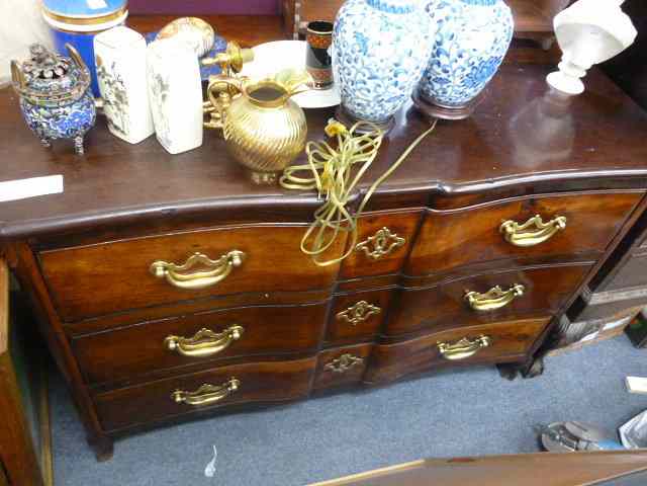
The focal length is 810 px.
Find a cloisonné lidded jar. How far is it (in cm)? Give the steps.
Location: (55, 95)
Endpoints: (33, 45), (80, 153)
Size in pixels = √((80 − 33)² + (153 − 45)²) = 118 px
Real size ≈ 17.0 cm
Depth = focal length × real size / size in pixels = 810 × 17.0 / 118 = 116.7 cm
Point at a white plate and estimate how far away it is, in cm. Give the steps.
Location: (289, 60)
Endpoints: (256, 47), (337, 104)
Size in pixels = √((337 − 256)² + (104 − 47)²) = 99 px
Real size ≈ 17.4 cm
Depth = focal length × real size / size in pixels = 810 × 17.4 / 99 = 142.4 cm
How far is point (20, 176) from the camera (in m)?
1.19
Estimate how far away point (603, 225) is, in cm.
150.8
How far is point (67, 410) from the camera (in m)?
1.75
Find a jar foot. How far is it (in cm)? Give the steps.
Location: (443, 109)
Endpoints: (413, 103), (475, 108)
Size in pixels = √((475 − 413)² + (108 − 103)²) = 62 px
Real size ≈ 10.6 cm
Depth = focal length × real size / size in pixels = 810 × 10.6 / 62 = 138.5 cm
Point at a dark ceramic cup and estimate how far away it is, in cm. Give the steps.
Location: (319, 54)
Endpoints: (317, 20), (320, 88)
Size in pixels = √((320 − 317)² + (88 − 20)²) = 68 px
Real size ≈ 11.4 cm
Depth = focal length × real size / size in pixels = 810 × 11.4 / 68 = 135.8 cm
